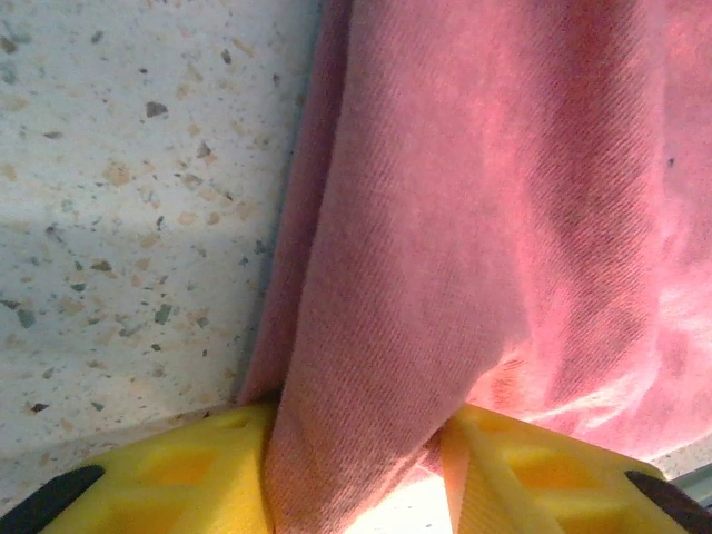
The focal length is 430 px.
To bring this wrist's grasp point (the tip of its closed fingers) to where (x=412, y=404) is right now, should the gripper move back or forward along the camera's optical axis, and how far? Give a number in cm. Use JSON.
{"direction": "back", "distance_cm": 1.7}

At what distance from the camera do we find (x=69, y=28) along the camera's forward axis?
5.8 cm

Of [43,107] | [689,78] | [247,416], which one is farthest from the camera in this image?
[689,78]

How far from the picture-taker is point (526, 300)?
10.2cm

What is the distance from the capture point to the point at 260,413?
0.082 m

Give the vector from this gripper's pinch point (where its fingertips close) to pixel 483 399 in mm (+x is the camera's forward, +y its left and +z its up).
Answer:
(17, -31, 0)

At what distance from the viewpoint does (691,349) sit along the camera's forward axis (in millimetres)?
152

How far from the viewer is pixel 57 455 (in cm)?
7.8

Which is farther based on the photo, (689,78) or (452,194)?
(689,78)

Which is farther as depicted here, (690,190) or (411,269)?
(690,190)

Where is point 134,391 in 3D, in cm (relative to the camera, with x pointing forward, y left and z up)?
(8.1, 4.2, -2.3)

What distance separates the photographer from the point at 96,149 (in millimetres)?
64

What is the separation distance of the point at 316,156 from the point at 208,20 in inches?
1.02

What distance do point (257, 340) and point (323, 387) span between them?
0.062 ft

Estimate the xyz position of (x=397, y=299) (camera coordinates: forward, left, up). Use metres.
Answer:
(0.072, -0.007, -0.006)

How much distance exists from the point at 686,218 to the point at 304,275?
4.69 inches

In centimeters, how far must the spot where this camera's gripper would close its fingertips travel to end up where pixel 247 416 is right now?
2.5

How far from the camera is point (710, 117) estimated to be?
4.71 inches

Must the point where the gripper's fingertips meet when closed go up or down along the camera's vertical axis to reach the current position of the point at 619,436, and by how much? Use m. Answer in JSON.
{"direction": "down", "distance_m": 0.025}

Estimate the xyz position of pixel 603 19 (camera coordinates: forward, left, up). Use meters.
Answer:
(0.086, -0.050, 0.050)

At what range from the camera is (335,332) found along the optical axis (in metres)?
0.072

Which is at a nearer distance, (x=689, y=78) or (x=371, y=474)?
(x=371, y=474)

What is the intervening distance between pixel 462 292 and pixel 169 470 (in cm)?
6.0

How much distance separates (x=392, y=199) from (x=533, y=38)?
4.9cm

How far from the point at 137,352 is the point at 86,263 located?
19mm

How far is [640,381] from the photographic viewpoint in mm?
131

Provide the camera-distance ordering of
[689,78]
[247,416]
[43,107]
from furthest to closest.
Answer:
1. [689,78]
2. [247,416]
3. [43,107]
